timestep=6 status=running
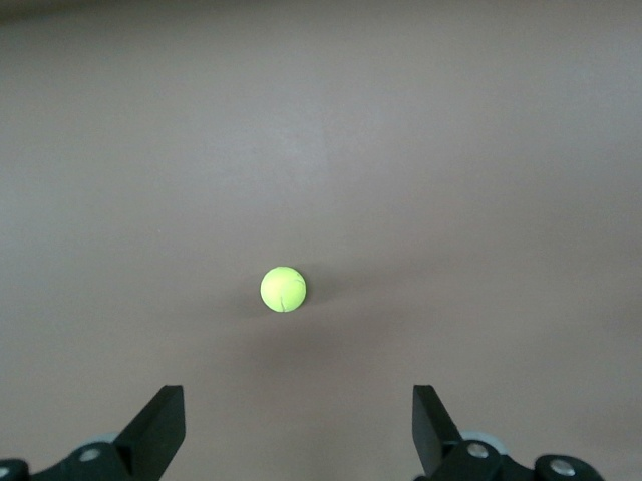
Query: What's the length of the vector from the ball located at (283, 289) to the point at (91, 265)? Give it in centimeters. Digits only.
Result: 30.0
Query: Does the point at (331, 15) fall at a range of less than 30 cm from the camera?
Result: Nope
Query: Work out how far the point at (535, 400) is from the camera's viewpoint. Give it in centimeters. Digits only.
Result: 63.8
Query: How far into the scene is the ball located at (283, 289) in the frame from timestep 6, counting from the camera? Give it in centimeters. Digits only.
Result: 54.8
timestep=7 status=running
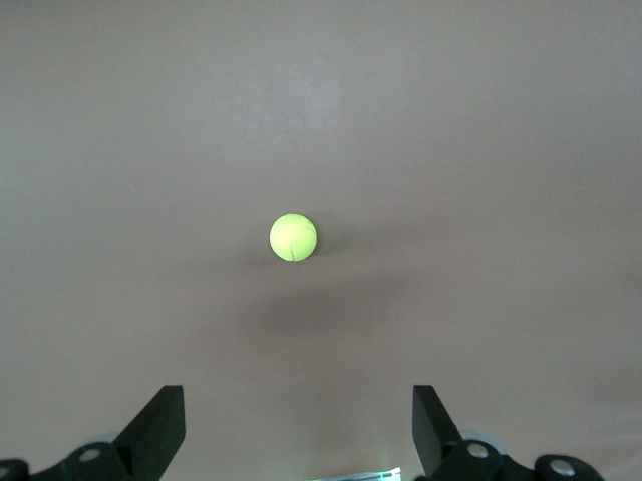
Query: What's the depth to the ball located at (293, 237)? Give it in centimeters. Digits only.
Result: 52.9
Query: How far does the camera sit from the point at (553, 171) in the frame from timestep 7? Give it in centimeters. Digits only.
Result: 57.3
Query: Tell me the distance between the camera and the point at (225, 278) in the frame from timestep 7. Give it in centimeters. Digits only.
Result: 59.5
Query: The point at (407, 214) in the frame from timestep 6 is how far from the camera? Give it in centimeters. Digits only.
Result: 60.0
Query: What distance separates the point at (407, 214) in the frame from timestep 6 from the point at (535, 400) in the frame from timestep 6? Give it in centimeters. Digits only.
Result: 37.7
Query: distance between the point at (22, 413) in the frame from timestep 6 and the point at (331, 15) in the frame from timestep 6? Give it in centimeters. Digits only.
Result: 77.2
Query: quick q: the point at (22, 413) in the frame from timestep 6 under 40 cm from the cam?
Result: Nope
